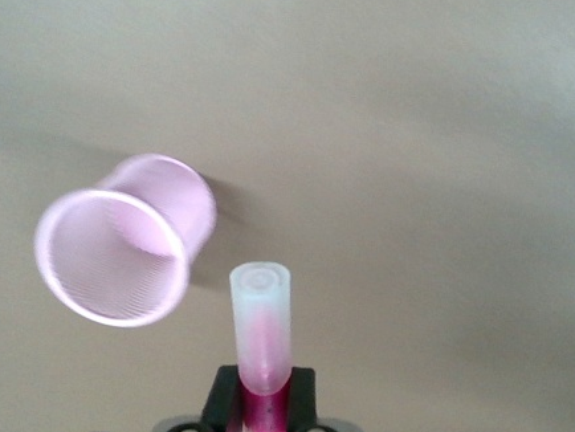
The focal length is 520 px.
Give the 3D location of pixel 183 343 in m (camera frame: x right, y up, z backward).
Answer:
(-0.089, -0.109, -0.439)

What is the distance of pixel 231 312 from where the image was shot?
42.4 cm

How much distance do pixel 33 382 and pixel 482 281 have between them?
1.320ft

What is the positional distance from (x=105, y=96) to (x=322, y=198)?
0.173m

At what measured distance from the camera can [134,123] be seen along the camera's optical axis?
37.5cm

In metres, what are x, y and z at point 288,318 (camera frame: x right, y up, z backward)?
(0.000, -0.028, -0.140)

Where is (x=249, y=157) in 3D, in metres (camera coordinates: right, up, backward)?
(-0.027, 0.043, -0.378)

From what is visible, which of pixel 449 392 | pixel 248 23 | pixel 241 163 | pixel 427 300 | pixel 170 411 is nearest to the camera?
pixel 248 23

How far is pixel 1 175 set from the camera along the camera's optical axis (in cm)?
39.8

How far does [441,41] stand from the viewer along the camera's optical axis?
340 millimetres

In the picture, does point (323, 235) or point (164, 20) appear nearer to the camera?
point (164, 20)

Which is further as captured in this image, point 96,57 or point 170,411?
point 170,411

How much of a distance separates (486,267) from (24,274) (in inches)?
14.74

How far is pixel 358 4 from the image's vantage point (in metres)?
0.336

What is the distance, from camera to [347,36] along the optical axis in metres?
0.343

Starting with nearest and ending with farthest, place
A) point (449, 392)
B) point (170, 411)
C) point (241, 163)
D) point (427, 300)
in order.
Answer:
point (241, 163) < point (427, 300) < point (449, 392) < point (170, 411)

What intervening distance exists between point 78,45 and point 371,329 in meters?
0.308

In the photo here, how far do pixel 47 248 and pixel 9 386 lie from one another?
0.235m

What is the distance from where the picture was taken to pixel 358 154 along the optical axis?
37.1cm

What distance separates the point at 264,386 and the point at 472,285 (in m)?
0.299

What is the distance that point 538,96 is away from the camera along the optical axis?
34.7 cm

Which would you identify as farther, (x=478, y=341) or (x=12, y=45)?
(x=478, y=341)

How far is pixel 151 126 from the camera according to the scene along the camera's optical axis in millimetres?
375
